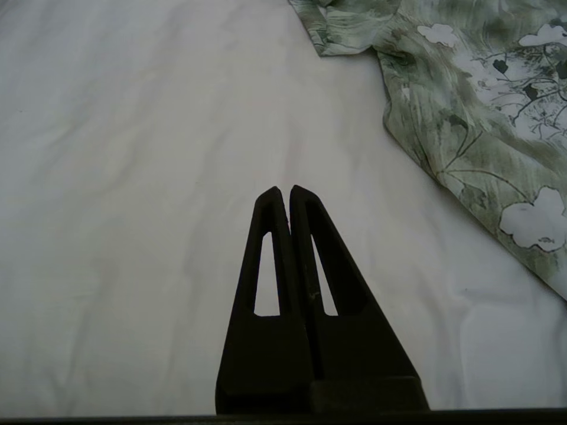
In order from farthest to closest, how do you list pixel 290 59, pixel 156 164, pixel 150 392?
1. pixel 290 59
2. pixel 156 164
3. pixel 150 392

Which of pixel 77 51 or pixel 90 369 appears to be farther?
pixel 77 51

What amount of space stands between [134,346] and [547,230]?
27.2 centimetres

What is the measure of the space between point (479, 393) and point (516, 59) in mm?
329

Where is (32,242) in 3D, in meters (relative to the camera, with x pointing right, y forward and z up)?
(-0.173, 0.252, -0.021)

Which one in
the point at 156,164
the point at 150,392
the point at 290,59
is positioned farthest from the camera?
the point at 290,59

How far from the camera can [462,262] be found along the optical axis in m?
0.27

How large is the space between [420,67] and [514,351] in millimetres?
217

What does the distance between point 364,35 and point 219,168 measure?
0.19 m

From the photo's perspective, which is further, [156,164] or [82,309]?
[156,164]

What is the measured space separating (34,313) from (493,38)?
48.4 centimetres

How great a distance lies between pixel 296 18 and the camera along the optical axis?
0.37 metres

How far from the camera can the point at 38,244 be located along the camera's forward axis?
252 mm

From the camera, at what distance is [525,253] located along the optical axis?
26.5 cm

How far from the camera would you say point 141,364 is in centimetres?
22.7

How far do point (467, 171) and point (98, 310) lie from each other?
26.3 centimetres

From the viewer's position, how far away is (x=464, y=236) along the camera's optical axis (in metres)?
0.28

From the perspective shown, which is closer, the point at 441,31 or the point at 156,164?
the point at 156,164

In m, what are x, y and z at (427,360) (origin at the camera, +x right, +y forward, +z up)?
(0.088, 0.241, -0.090)

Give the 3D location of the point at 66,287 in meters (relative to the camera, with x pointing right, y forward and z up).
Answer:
(-0.142, 0.241, -0.050)

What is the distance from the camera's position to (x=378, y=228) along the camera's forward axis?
10.84 inches

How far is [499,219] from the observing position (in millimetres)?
266

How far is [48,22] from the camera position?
1.147ft
